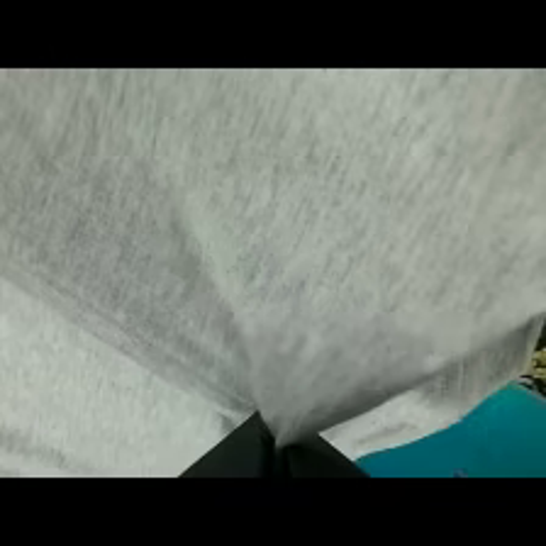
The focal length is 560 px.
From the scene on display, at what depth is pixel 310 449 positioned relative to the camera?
156mm
